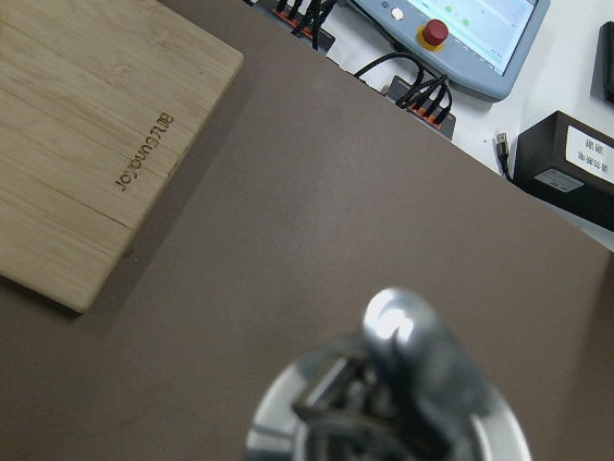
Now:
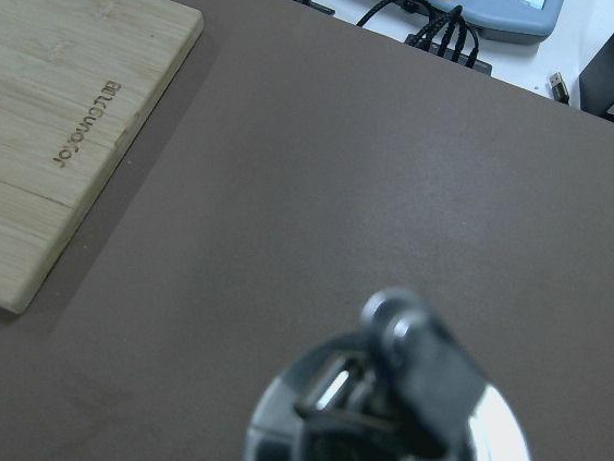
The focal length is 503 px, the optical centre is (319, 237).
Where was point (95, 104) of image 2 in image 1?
[151, 133]
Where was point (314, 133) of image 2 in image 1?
[323, 181]
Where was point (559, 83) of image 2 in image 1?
[503, 142]
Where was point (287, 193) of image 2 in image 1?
[299, 231]
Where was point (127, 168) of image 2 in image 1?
[172, 192]
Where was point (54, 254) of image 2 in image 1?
[114, 267]
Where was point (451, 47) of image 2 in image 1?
[431, 98]
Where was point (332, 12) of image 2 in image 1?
[333, 39]
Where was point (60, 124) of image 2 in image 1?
[120, 149]
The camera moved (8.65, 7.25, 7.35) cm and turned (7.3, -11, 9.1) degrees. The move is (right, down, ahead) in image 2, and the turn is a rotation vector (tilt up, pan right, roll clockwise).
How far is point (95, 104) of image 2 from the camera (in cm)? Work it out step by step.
Same point in image 1: (151, 133)
Lens distortion: small
With the camera's turn undone = (151, 133) rotated by (-7.3, 11, -9.1) degrees = (246, 220)
Shift in x = 246 - 95 = 151 px
Pixels from centre = 246 - 319 = -73 px
Depth = (focal length * move right - pixels from centre * move ahead) / shift = (503 * 8.65 - (-73) * 7.35) / 151 = (4350.95 - (-536.55)) / 151 = 4887.5 / 151 = 32.4 cm
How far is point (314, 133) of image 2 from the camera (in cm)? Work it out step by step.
Same point in image 1: (323, 181)
Lens distortion: small
With the camera's turn undone = (323, 181) rotated by (-7.3, 11, -9.1) degrees = (416, 237)
Shift in y = 237 - 133 = 104 px
Pixels from centre = 237 - 237 = 0 px
Depth = (focal length * move down - pixels from centre * move ahead) / shift = (503 * 7.25 - 0 * 7.35) / 104 = (3646.75 - 0) / 104 = 3646.75 / 104 = 35.1 cm
